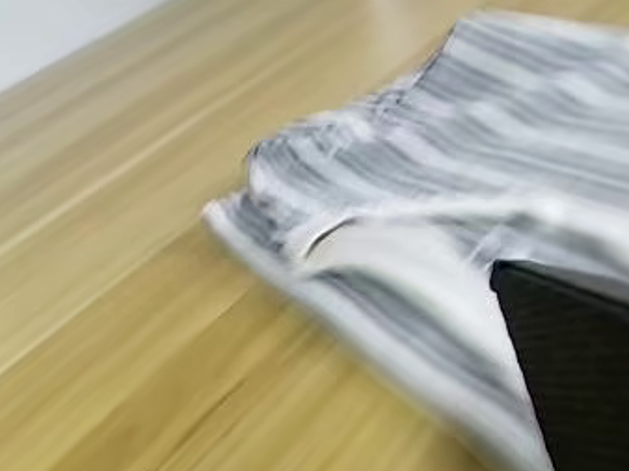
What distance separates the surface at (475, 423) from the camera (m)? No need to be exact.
about 0.17 m

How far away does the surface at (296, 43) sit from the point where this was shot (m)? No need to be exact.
about 0.49 m

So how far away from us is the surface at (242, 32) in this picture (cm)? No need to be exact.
about 58 cm

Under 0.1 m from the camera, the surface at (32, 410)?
no

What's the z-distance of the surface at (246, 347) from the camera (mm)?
about 219 mm

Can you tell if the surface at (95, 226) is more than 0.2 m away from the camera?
yes

